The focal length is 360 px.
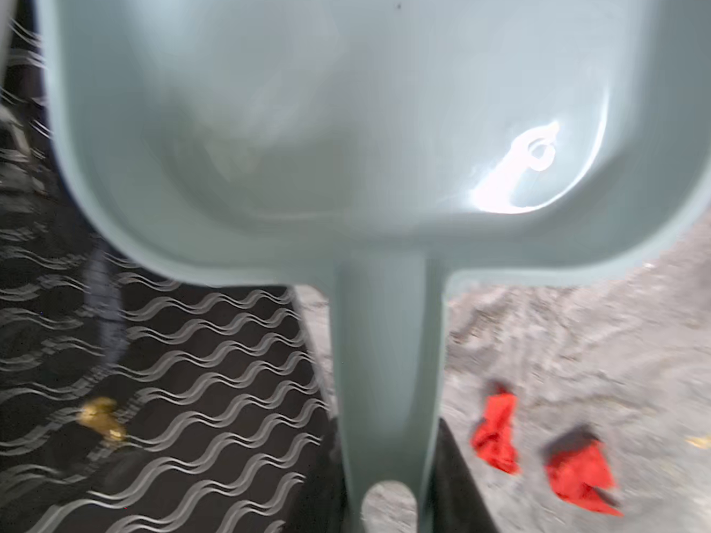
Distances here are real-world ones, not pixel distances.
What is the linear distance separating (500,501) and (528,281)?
44.8 cm

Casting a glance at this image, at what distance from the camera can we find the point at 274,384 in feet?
2.066

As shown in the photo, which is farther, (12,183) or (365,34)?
(12,183)

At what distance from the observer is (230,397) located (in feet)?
1.887

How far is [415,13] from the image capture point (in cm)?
6.2

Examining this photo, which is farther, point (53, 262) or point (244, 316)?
point (244, 316)

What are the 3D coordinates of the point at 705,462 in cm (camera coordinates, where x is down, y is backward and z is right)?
(15.4, -28.6, 29.5)

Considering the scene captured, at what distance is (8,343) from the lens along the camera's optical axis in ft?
1.477

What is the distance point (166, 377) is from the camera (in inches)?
21.08

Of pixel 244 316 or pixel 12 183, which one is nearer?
pixel 12 183

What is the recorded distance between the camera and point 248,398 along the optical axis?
1.944 ft

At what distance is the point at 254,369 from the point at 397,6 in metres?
0.615

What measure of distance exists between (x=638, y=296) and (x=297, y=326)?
554 mm

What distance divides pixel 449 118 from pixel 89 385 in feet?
1.801

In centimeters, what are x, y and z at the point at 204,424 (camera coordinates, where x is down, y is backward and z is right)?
(19.8, -53.5, -20.2)

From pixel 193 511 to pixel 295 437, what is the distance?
16.3cm

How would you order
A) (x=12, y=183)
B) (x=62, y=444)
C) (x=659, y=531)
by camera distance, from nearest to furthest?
(x=659, y=531) < (x=62, y=444) < (x=12, y=183)

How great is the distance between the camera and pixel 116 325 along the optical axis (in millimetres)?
526

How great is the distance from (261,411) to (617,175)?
2.002 ft

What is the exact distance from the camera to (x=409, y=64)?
0.212ft

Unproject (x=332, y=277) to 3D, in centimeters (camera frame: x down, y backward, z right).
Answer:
(0.2, -6.7, -0.4)

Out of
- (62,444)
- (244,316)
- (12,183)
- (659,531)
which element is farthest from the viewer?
(244,316)

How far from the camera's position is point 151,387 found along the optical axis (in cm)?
51.8
